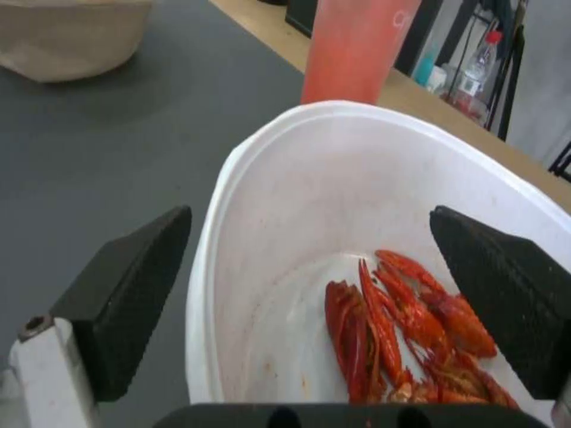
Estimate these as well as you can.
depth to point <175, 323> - 17.6 centimetres
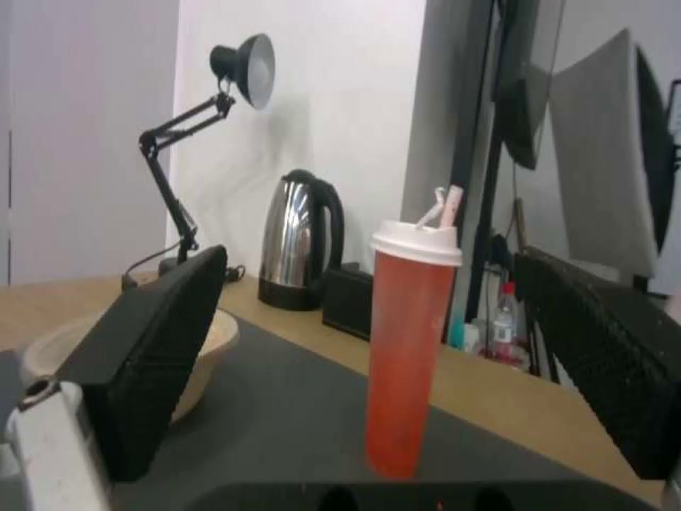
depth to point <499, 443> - 43.4 centimetres
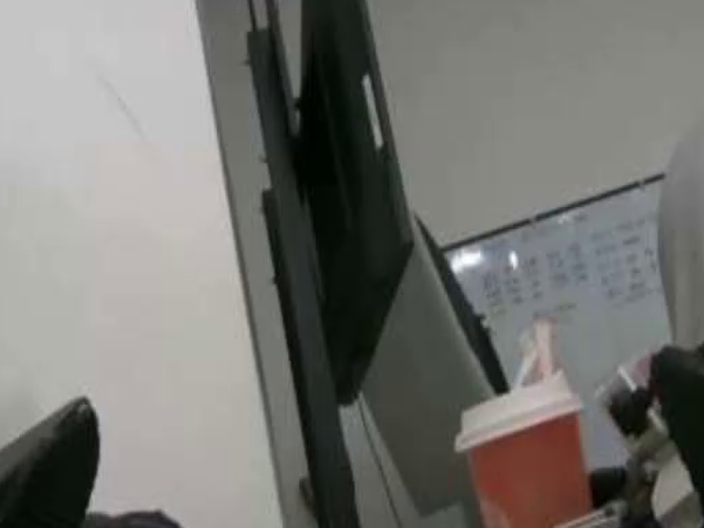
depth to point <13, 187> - 87.5 centimetres
